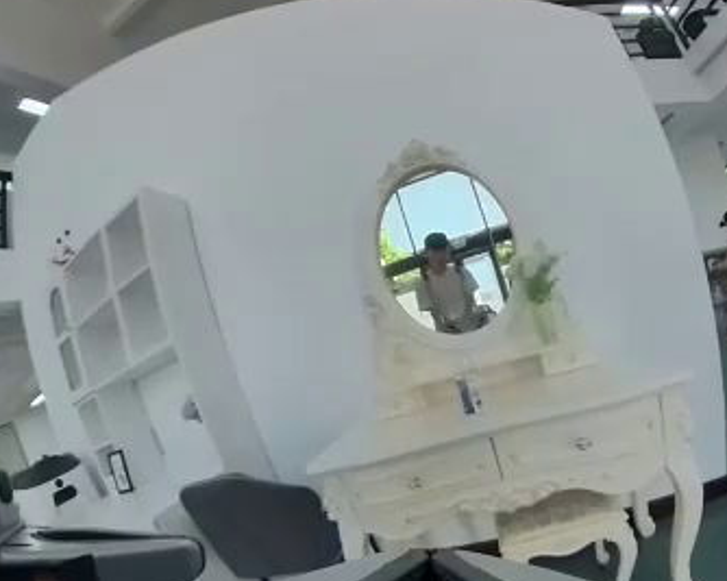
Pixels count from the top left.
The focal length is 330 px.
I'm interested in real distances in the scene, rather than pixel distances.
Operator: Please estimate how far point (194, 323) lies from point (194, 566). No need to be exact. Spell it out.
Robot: one hundred thirty-four centimetres
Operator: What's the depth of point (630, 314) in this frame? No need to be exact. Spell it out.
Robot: eighty-nine centimetres
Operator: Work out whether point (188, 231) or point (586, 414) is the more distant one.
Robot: point (188, 231)
